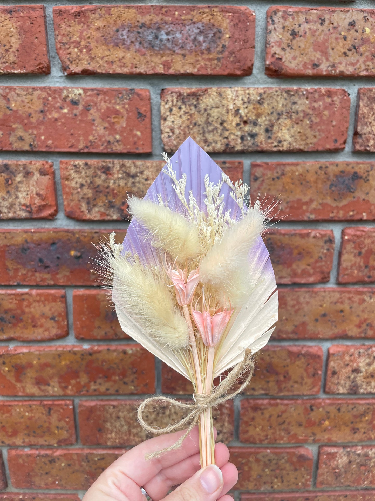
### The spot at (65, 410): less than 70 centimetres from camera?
yes

